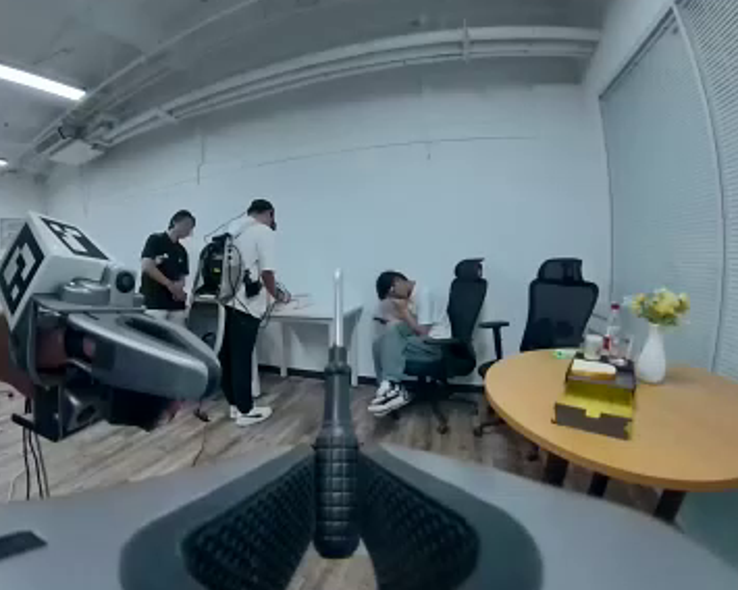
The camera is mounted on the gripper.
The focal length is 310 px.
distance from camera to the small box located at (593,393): 0.81 m
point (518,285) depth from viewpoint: 2.42 m
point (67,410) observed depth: 0.14 m
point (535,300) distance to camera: 2.12 m
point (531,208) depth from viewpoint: 2.35 m
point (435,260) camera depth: 2.58 m
